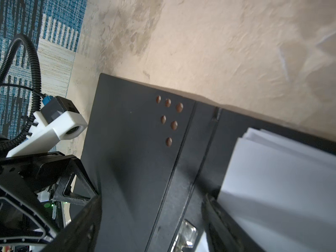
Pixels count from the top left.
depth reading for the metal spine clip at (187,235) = 0.108 m
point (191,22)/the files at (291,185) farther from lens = point (191,22)
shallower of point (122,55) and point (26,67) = point (122,55)
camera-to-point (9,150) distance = 0.171 m
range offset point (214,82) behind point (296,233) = 0.036 m
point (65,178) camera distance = 0.203 m
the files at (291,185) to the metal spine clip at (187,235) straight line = 0.074 m
